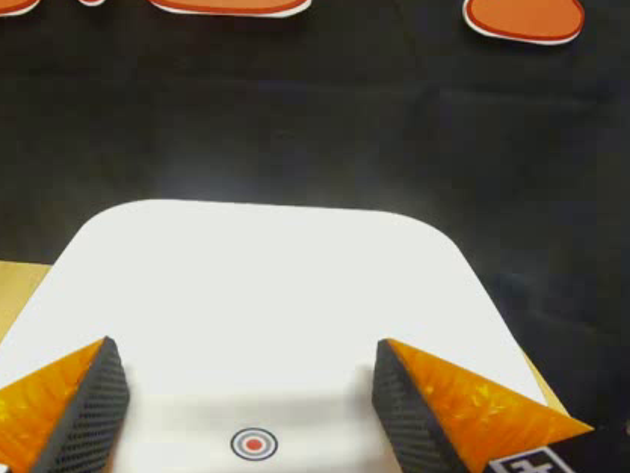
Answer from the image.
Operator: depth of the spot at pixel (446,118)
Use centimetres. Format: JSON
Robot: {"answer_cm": 48.1}
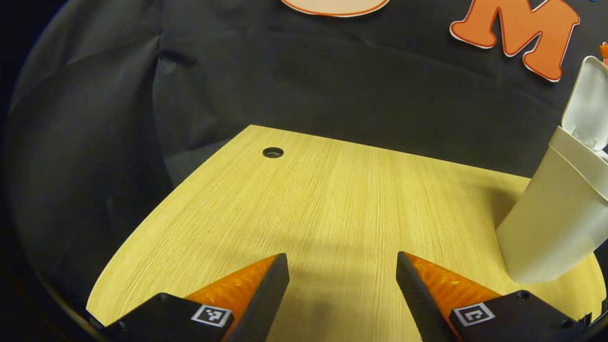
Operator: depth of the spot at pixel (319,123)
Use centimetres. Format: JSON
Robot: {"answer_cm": 67.4}
